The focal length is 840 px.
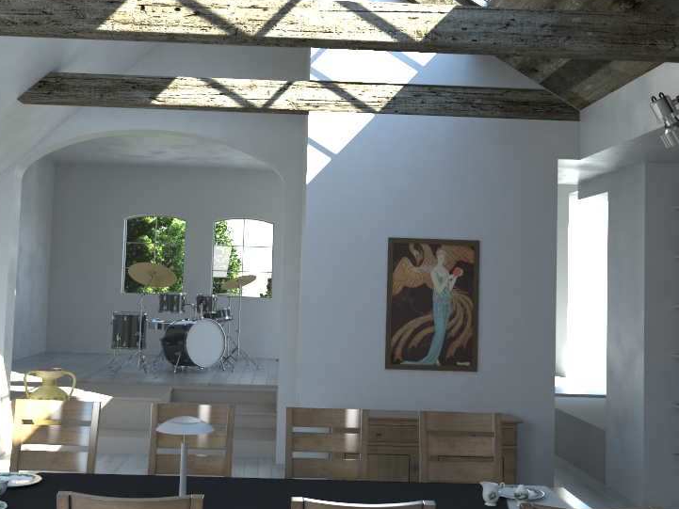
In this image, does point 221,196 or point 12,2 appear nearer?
point 12,2

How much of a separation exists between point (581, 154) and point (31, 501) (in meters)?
5.01

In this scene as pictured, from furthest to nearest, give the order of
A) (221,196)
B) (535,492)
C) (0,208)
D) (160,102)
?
1. (221,196)
2. (0,208)
3. (160,102)
4. (535,492)

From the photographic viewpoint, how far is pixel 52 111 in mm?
7352

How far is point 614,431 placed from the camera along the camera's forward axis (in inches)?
291

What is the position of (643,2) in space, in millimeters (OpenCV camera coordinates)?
(1763, -1465, 4884)

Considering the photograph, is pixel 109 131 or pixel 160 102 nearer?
pixel 160 102

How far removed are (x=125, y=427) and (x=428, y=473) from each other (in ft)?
15.4

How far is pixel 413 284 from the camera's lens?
6.72 meters

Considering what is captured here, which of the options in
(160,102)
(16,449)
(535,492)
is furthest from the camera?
(160,102)

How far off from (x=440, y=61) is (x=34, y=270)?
762cm

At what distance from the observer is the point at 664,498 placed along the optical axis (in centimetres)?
682

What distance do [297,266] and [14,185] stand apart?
2802 millimetres

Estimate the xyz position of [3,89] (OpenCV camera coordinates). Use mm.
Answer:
(-2568, -1258, 6239)

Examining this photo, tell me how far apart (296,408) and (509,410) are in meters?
2.64

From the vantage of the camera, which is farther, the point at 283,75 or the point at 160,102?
the point at 283,75

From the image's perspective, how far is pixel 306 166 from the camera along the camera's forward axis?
688 cm

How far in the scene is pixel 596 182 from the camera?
7.93 metres

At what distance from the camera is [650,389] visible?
6839 mm

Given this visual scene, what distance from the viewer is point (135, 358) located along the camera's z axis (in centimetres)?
1212

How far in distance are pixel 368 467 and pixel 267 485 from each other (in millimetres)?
2478

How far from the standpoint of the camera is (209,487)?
12.6 ft

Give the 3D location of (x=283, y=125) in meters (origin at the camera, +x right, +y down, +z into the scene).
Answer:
(-0.53, -1.24, 7.97)
